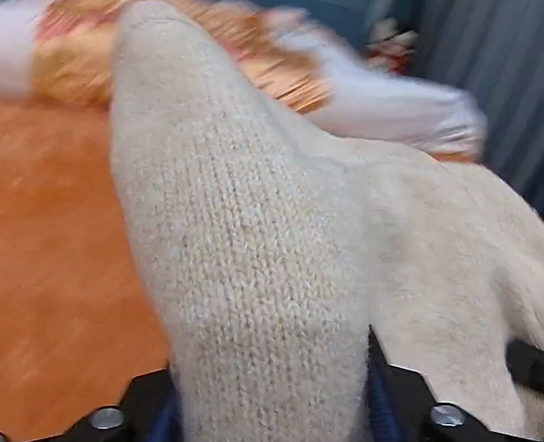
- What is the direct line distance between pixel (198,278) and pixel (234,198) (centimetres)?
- Approx. 2.4 cm.
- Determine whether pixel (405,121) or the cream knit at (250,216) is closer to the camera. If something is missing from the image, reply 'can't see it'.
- The cream knit at (250,216).
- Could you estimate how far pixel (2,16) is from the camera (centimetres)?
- Approx. 74.9 cm.
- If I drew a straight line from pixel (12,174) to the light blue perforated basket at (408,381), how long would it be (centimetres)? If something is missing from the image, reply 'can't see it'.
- can't see it
